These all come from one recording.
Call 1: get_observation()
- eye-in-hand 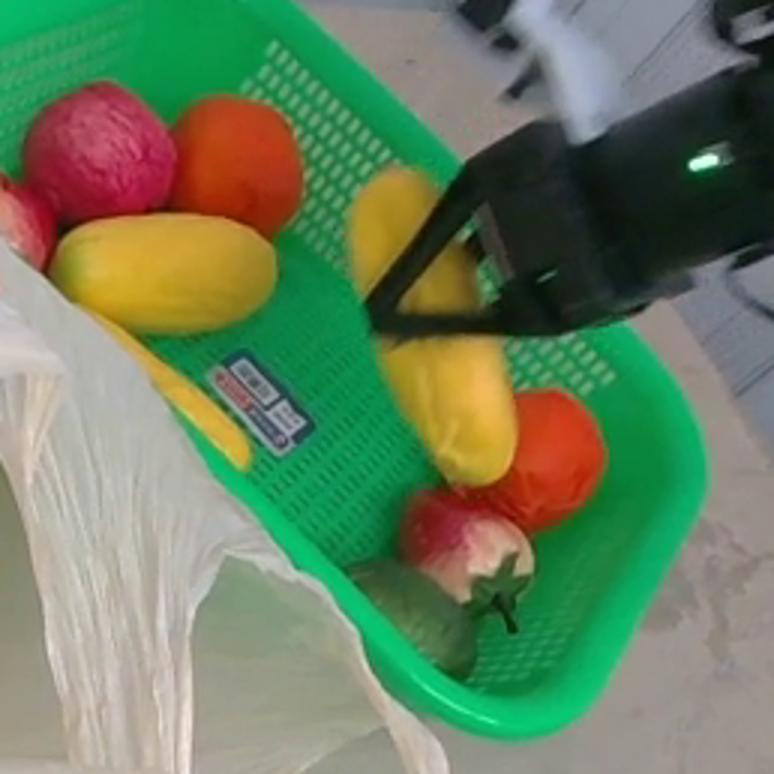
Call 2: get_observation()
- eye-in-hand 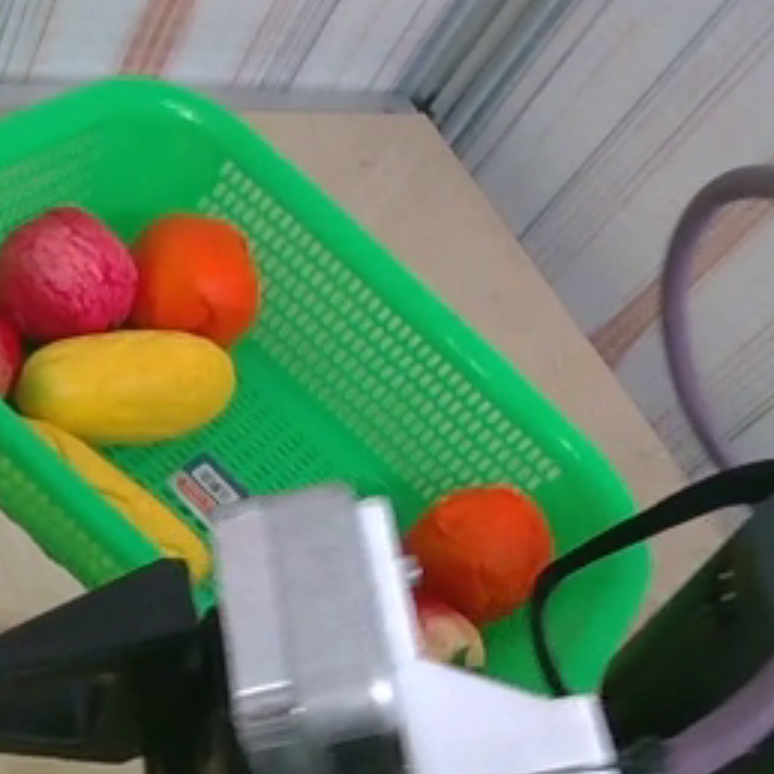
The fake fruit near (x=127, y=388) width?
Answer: 53 millimetres
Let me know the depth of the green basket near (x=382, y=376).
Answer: 647 millimetres
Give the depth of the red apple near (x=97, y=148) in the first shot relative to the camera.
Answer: 522 millimetres
